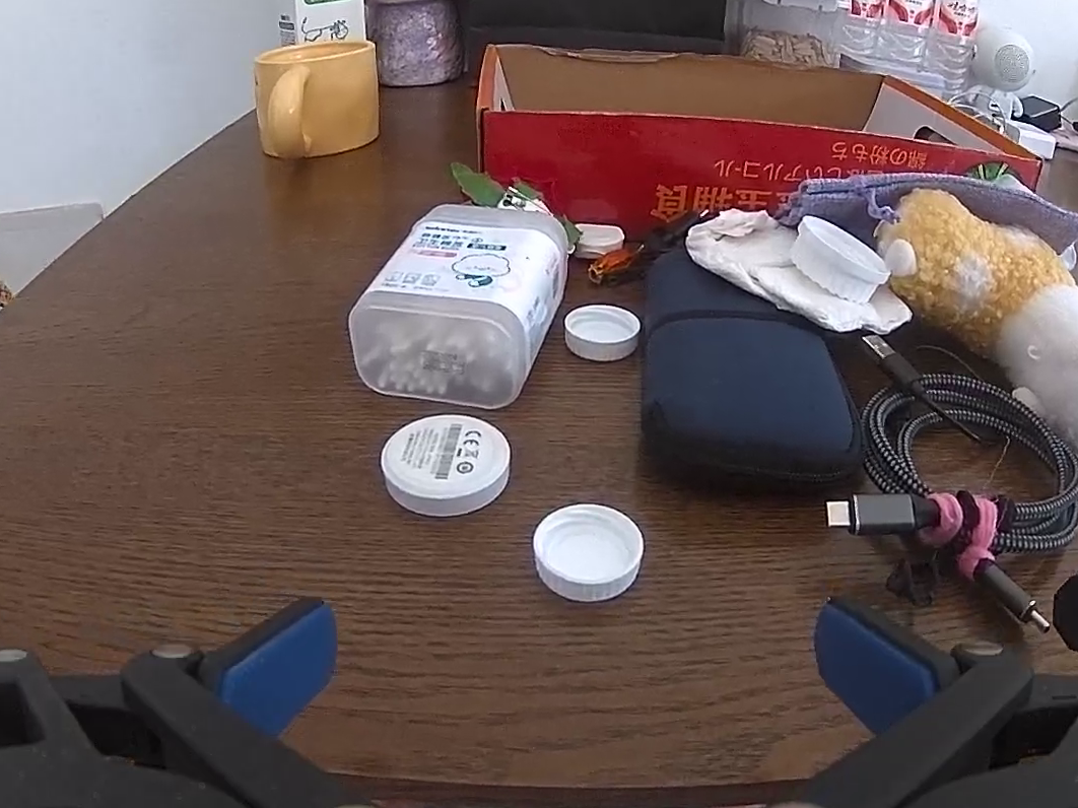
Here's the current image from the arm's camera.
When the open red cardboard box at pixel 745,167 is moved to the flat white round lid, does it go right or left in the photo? Left
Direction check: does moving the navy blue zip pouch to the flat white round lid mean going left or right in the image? Left
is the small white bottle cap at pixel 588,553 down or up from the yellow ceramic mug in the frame Down
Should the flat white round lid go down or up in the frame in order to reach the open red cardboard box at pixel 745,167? Up
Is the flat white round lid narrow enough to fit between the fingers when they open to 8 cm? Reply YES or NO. YES
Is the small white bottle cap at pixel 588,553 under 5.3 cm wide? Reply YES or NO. YES
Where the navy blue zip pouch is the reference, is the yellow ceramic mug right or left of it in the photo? Left
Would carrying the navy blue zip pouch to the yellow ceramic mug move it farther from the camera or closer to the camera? Farther
